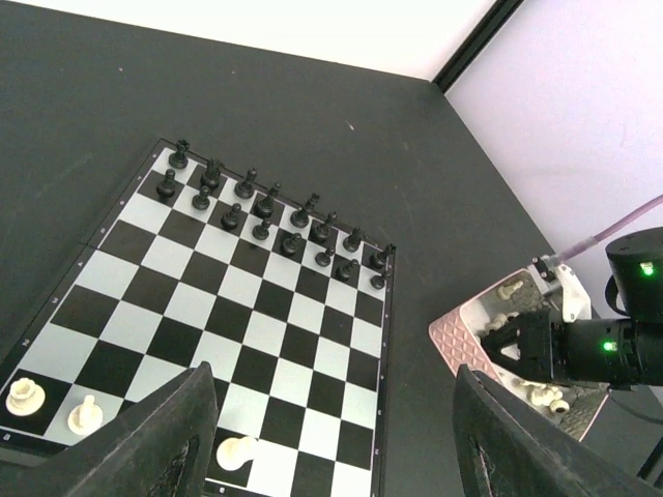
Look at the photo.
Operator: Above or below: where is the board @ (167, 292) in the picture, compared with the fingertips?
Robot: above
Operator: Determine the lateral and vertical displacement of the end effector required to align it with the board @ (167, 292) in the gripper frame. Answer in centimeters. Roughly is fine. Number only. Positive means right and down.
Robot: (-13, 9)
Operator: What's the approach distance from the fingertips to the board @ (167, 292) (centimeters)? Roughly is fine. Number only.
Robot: 19
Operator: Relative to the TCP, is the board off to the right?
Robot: no
